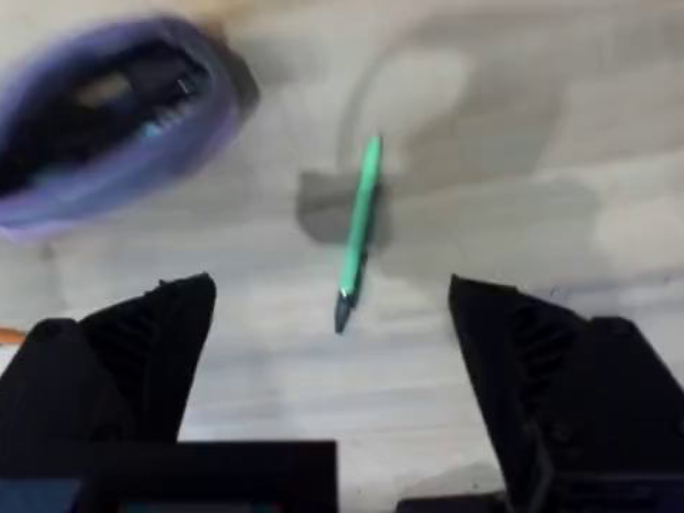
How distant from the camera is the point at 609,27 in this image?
0.313m

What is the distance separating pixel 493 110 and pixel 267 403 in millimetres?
273

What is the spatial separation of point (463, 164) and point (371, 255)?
0.088 m

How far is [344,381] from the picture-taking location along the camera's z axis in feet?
1.305

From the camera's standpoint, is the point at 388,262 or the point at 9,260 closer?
the point at 388,262

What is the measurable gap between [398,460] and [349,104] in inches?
10.66

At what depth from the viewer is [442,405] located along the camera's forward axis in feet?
1.286

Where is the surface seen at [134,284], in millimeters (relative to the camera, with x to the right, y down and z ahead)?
(-161, 22, 401)

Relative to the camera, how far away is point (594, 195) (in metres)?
0.338

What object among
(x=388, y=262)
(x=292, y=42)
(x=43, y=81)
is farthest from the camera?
(x=388, y=262)

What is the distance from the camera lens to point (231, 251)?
1.255 ft

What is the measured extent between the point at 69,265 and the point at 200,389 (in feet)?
0.467

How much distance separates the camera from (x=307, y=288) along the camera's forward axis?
0.382m

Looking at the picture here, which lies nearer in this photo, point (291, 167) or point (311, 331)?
point (291, 167)

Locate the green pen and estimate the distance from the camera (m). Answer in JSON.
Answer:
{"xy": [358, 227], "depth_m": 0.358}

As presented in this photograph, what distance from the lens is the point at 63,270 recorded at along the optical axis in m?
0.407

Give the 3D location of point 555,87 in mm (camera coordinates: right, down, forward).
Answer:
(132, -105, 325)

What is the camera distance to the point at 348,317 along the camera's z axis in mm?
383
